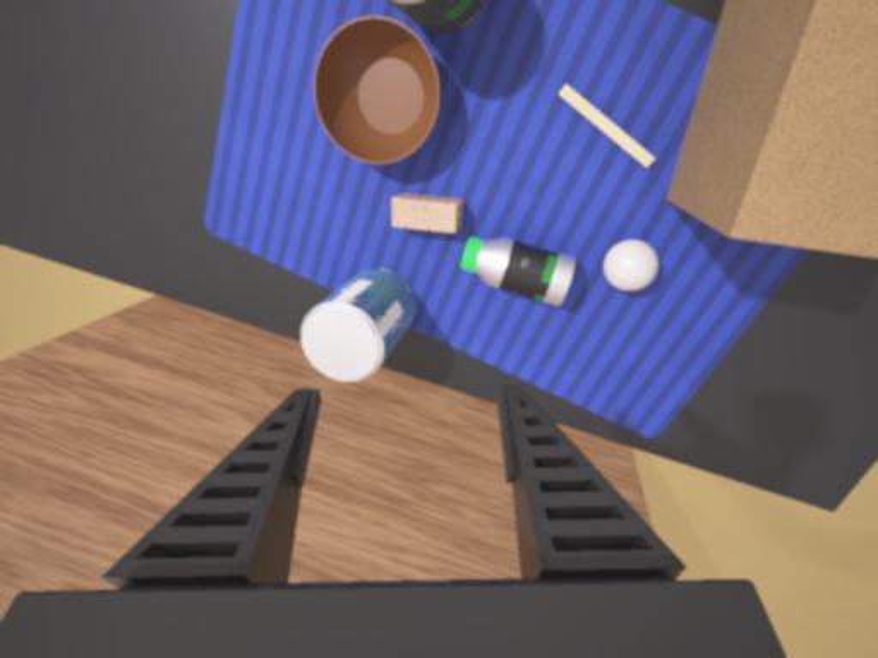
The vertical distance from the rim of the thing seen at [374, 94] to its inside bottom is 4.0 centimetres.
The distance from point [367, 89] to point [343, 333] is 21.4 centimetres.
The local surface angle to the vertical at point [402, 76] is 90°.
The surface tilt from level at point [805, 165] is 0°.
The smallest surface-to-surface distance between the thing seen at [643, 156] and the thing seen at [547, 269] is 9.0 centimetres.
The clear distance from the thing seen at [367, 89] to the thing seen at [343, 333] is 10.2 centimetres.
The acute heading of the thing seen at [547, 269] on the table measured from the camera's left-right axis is 14°.
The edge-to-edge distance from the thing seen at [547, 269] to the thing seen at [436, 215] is 1.3 centimetres.
